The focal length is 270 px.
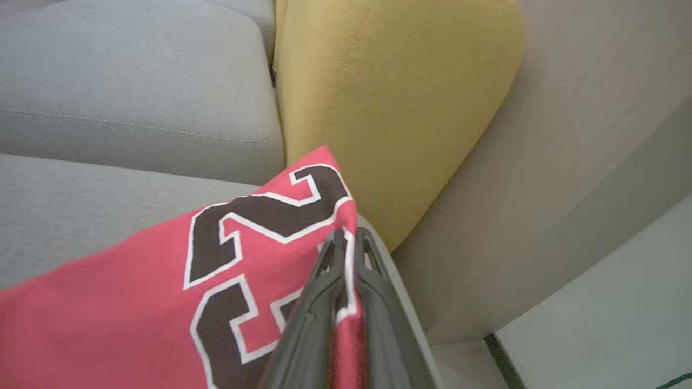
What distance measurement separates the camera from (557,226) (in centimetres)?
37.3

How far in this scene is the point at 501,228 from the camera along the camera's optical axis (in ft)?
1.466

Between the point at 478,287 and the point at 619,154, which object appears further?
the point at 478,287

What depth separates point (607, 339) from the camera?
0.481 m

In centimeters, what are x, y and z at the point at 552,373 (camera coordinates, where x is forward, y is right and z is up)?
(56.0, 44.9, -34.5)

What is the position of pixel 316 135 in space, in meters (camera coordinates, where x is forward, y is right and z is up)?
(0.436, -0.049, 0.132)

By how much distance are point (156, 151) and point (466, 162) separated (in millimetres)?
542

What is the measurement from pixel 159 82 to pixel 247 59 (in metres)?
0.320

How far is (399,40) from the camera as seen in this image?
32.9cm

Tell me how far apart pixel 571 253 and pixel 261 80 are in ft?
2.421

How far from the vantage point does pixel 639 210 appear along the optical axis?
36.3cm

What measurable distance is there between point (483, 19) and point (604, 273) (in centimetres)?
51.9

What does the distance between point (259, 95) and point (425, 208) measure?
0.438 m

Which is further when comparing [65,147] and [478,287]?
[478,287]

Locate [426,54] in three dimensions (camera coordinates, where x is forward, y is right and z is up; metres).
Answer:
(0.341, 0.104, 0.209)

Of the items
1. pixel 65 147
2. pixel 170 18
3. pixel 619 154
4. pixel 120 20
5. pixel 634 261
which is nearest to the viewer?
pixel 619 154

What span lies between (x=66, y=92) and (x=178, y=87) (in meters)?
0.158

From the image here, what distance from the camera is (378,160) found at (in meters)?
0.440

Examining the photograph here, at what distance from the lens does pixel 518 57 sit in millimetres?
367

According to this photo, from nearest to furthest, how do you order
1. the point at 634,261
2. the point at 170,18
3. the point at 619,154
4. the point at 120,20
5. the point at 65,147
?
the point at 619,154 < the point at 65,147 < the point at 634,261 < the point at 120,20 < the point at 170,18

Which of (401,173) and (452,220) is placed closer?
(401,173)

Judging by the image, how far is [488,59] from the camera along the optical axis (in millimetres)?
359

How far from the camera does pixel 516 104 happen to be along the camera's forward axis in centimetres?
43.6
